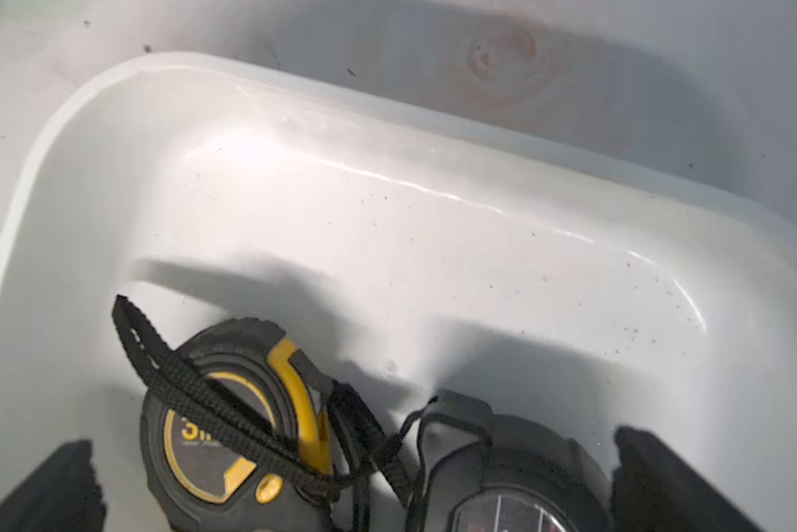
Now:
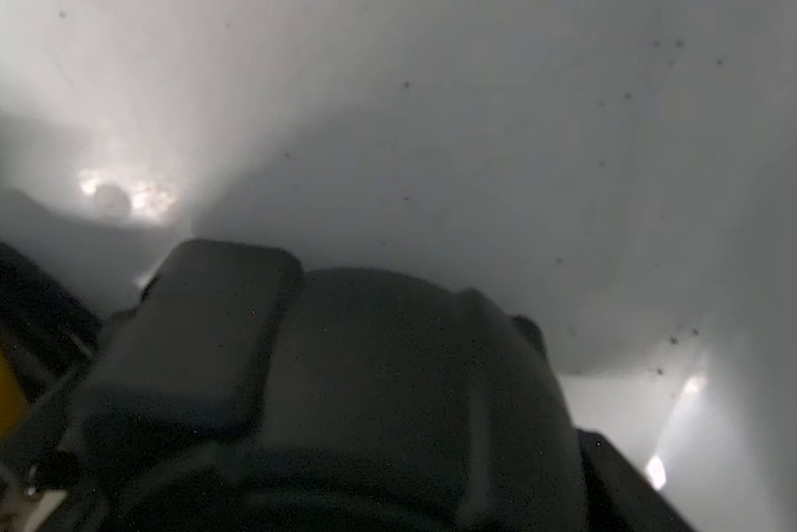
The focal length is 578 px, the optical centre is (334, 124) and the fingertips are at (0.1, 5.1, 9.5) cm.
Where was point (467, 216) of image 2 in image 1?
[551, 400]
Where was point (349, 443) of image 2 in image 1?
[528, 449]
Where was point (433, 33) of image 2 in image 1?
[535, 312]
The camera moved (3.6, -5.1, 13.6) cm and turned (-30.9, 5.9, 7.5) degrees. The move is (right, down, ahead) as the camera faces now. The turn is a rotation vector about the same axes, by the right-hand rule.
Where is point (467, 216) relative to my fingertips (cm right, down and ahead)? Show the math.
Match in image 1: (551, 400)
Lens distortion: small, but non-square pixels can throw off triangulation
Depth by eye ~ 9.6 cm
Right of the camera = (x - centre x) * depth / focal length = (467 - 334) * 9.6 / 578 = 2.2 cm
Down from the camera = (y - centre y) * depth / focal length = (216 - 124) * 9.6 / 578 = 1.5 cm
Offset = (right, down, depth) - fingertips = (2.2, 1.5, 9.6) - (0.1, 5.1, 9.5) = (2.1, -3.6, 0.1) cm
Between the fingers? no
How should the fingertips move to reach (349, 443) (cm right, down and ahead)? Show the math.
Match in image 1: (528, 449)
Lens distortion: small, but non-square pixels can throw off triangulation
Depth by eye ~ 6.3 cm
Right of the camera ~ 0.2 cm
Down from the camera ~ 3.2 cm
Offset = (right, down, depth) - fingertips = (0.2, 3.2, 6.3) - (0.1, 5.1, 9.5) = (0.1, -1.9, -3.2) cm
Between the fingers? no
